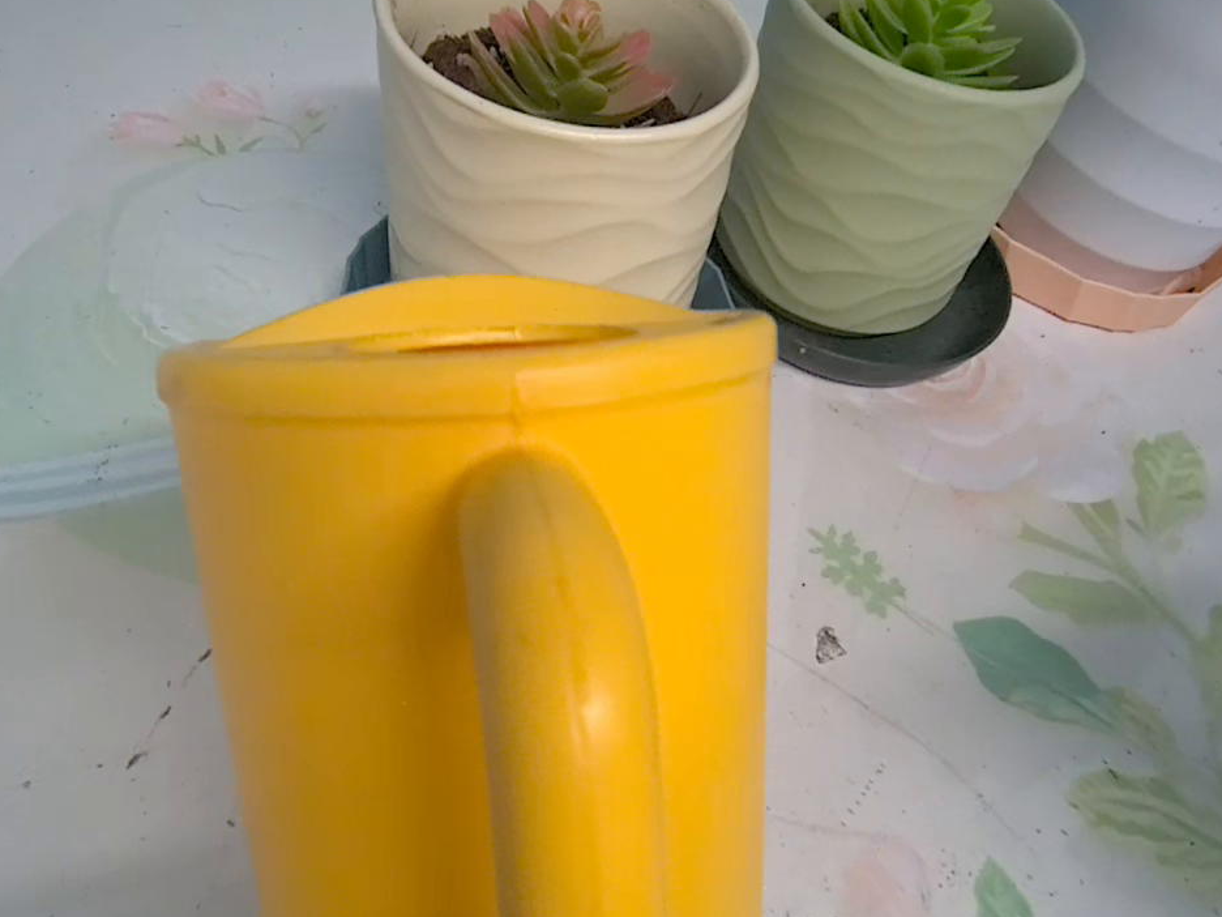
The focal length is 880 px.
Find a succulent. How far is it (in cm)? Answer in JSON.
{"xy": [581, 80], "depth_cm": 23.4}
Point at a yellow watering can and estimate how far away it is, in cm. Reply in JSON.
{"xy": [354, 444], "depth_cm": 8.6}
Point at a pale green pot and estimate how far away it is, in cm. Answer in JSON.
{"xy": [876, 161], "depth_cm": 27.4}
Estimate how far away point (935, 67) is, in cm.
27.1
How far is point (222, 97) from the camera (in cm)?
36.4
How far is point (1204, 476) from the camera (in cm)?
33.2
